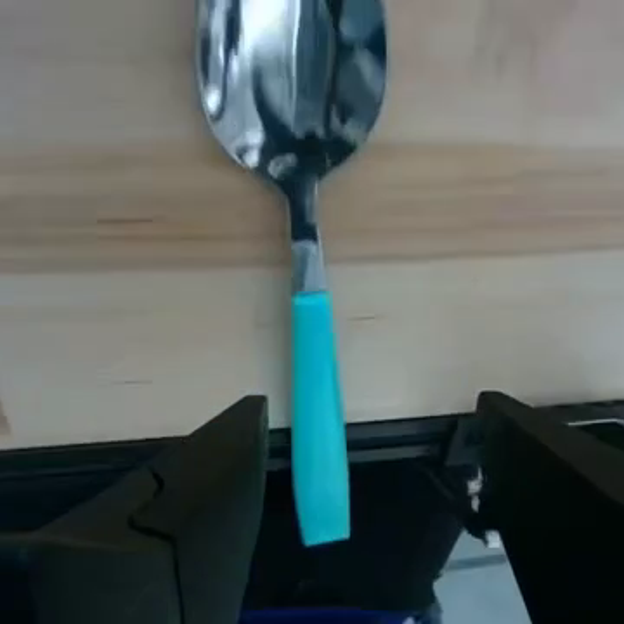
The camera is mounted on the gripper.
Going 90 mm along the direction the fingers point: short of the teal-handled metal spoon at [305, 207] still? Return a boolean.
False
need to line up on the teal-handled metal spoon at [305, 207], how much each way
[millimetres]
15 mm to the left and 34 mm up, roughly.
